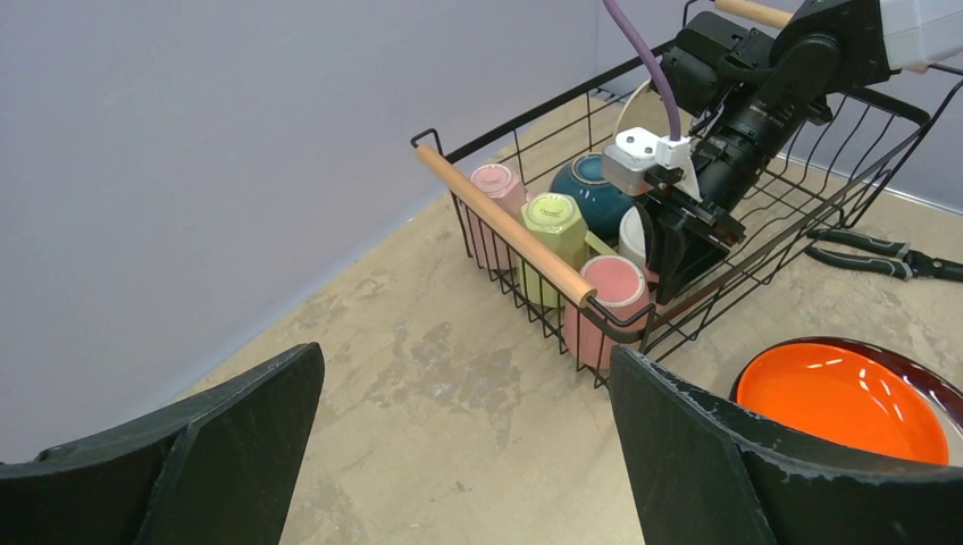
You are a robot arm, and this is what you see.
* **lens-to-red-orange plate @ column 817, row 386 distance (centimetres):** 44.3
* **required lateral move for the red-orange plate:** right
